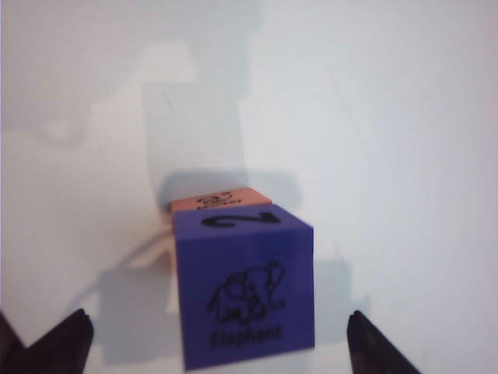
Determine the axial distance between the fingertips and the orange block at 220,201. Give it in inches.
Approx. 3.7 in
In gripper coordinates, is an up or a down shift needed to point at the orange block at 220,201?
Down
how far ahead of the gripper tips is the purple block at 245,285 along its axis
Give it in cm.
Approx. 2.6 cm
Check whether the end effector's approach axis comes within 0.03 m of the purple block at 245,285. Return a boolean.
True
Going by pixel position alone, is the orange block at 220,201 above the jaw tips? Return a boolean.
True
